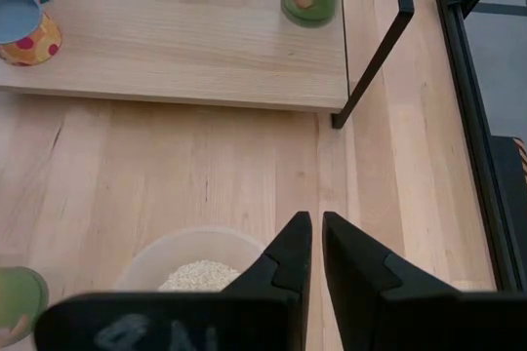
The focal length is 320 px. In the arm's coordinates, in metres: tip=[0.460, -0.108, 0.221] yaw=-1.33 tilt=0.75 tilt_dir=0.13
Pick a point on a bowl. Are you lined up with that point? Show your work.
Bowl: at (213, 244)
Going straight down, the gripper lands at: (275, 277)
Gap right in the image ≈ -0.061 m
Gap up in the image ≈ 0.026 m
Image right, in the arm's axes = (cos(yaw), sin(yaw)) = (cos(-1.33), sin(-1.33)) = (0.238, -0.971)
Image up, in the arm's axes = (-sin(yaw), cos(yaw)) = (0.971, 0.238)
Move = gap right * image right + gap up * image up = -0.061 * (0.238, -0.971) + 0.026 * (0.971, 0.238) = (0.011, 0.065) m
Goal = tip + move = (0.460, -0.108) + (0.011, 0.065) = (0.471, -0.043) m
Distance to move = sqrt(0.011^2 + 0.065^2) = 0.066 m
Lined up (within 0.02 m)? 0.066 >= 0.02, so no
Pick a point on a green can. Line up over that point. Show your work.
Green can: at (11, 288)
Going straight down, the gripper lands at: (275, 277)
Gap right in the image ≈ -0.216 m
Gap up in the image ≈ -0.015 m
Image right, in the arm's axes = (cos(yaw), sin(yaw)) = (cos(-1.33), sin(-1.33)) = (0.238, -0.971)
Image up, in the arm's axes = (-sin(yaw), cos(yaw)) = (0.971, 0.238)
Move = gap right * image right + gap up * image up = -0.216 * (0.238, -0.971) + (-0.015) * (0.971, 0.238) = (-0.066, 0.206) m
Goal = tip + move = (0.460, -0.108) + (-0.066, 0.206) = (0.394, 0.098) m
Distance to move = sqrt((-0.066)^2 + 0.206^2) = 0.216 m
Lined up before moving (within 0.02 m)? 0.216 >= 0.02, so no
